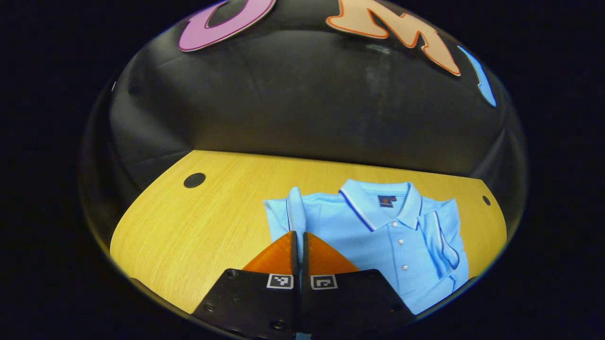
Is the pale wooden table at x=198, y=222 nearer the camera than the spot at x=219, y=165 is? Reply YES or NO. YES.
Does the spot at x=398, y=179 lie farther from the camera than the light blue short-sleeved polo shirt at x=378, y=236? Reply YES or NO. YES.
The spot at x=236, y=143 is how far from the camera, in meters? 0.316 m.
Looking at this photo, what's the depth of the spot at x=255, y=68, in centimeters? 18.9 cm.
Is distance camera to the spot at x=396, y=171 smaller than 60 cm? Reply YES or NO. YES.
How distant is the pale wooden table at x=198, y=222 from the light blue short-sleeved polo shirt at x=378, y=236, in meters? 0.252 m.
